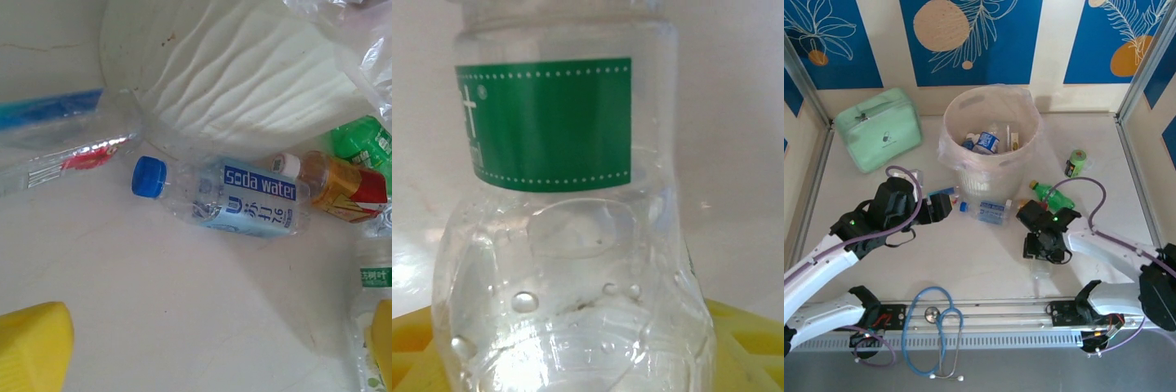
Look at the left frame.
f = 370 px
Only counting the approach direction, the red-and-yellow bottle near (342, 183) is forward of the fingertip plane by 26.3 centimeters.
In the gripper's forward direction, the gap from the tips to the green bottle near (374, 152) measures 32.4 centimeters.
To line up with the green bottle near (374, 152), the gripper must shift right.
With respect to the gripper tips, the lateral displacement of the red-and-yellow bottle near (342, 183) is 12.4 centimeters to the right.
